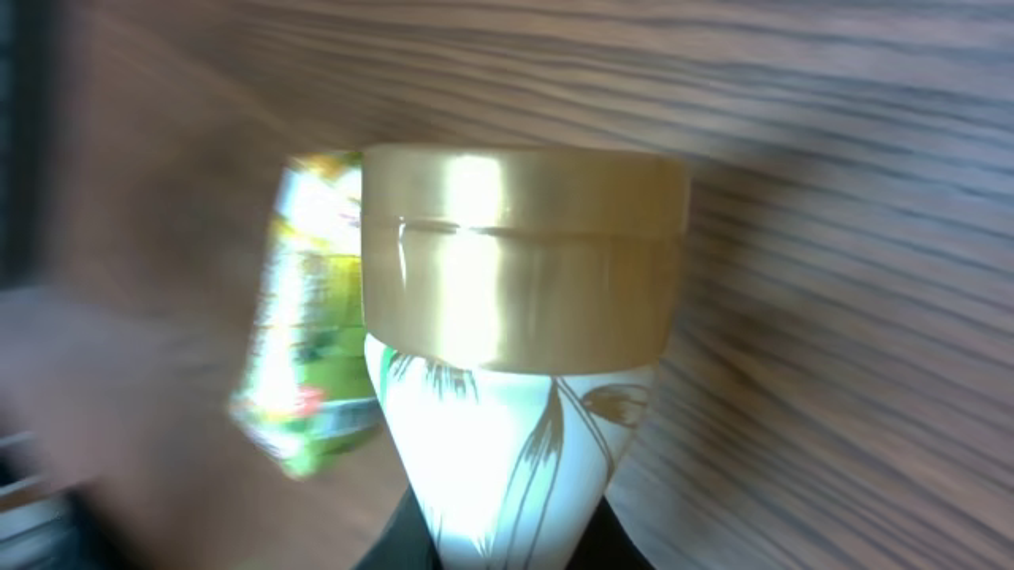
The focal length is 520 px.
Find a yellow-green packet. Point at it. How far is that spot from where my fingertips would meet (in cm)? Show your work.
Where the fingertips would meet: pixel (501, 471), depth ~ 9.5 cm
Yellow-green packet: pixel (304, 406), depth ~ 20.8 cm
Forward = object depth - fingertip depth = 20.8 - 9.5 = 11.3 cm
Right of the fingertips ~ -8.0 cm
Down from the fingertips ~ 1.5 cm
Straight-line distance = sqrt(forward**2 + right**2 + down**2) = sqrt(11.3**2 + (-8.0)**2 + 1.5**2) = 13.9 cm
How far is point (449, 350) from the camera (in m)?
0.066
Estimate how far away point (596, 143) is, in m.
0.178
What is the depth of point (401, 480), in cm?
24.2
